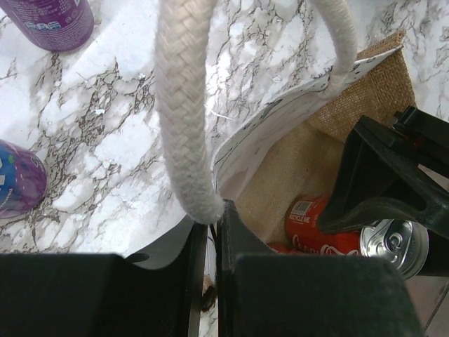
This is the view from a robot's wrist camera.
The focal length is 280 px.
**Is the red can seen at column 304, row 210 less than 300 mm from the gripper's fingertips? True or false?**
true

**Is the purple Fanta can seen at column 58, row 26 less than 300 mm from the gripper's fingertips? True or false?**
true

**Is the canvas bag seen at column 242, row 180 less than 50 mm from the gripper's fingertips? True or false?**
false

